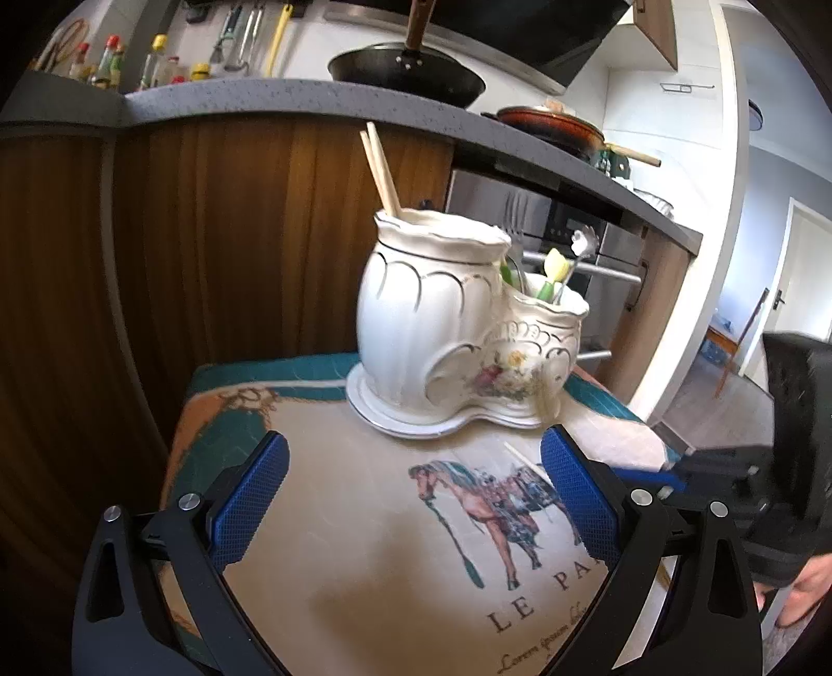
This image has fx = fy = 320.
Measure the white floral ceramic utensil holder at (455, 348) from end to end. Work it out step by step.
Actual size ≈ 14.4 cm
Opposite edges: (445, 433), (489, 226)
Size in the image = sqrt((489 - 445)^2 + (433 - 226)^2) = 212 px
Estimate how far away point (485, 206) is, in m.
0.443
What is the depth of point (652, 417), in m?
1.049
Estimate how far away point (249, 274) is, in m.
0.365
